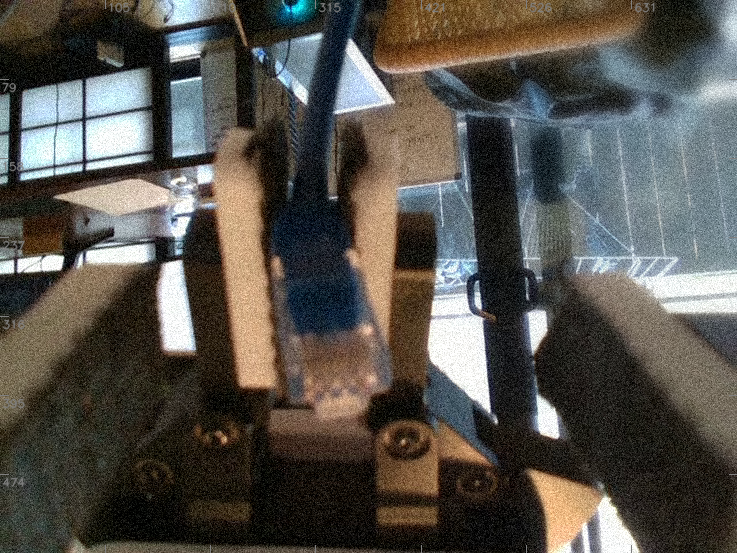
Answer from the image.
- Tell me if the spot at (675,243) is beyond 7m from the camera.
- No.
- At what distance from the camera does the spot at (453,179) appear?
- Around 2.32m.
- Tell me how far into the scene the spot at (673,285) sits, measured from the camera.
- Around 2.75m.
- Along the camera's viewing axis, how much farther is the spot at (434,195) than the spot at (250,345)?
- Around 2.47m.
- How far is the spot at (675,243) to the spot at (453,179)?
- Around 1.04m.
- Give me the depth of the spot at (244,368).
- Around 0.11m.
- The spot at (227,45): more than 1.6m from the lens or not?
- Yes.
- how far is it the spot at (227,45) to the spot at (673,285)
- Around 1.90m.
